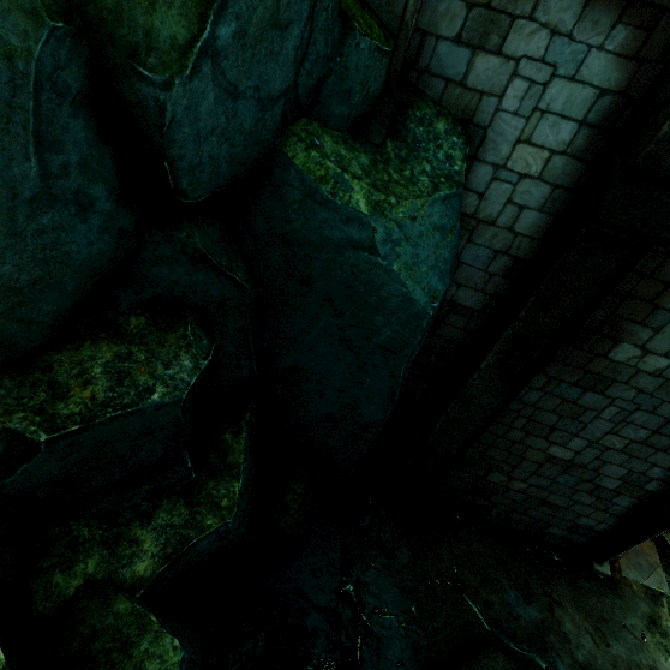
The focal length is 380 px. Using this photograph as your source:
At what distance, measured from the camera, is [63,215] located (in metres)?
2.20

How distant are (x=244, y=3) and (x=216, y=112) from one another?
0.60 meters

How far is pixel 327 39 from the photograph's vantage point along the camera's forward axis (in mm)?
3163

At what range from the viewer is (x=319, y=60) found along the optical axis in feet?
10.6

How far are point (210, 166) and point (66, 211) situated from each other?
3.18 ft

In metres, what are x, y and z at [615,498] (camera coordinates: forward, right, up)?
(7.68, 5.42, -3.17)

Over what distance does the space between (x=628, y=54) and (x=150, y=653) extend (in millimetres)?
6572

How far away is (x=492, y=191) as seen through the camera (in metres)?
4.90

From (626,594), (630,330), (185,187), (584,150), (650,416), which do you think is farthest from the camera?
(626,594)

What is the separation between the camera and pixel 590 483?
7.58 metres

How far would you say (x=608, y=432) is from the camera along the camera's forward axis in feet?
22.2

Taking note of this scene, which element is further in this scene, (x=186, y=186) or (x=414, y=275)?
(x=414, y=275)

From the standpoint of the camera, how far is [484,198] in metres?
4.97

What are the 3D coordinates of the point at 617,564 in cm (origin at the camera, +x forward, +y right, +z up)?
(899, 638, -519)

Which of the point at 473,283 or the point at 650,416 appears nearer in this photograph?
the point at 473,283

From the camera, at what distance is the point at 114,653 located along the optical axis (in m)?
2.58

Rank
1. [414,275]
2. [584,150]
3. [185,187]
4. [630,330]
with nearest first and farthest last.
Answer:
[185,187] < [414,275] < [584,150] < [630,330]

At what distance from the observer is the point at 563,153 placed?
4497 mm

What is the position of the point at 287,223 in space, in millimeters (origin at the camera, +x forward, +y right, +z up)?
(3708, -470, 1085)

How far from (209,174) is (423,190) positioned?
7.44ft

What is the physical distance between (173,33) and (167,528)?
340 cm

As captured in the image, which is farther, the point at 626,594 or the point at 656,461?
the point at 626,594

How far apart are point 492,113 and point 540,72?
0.55 m
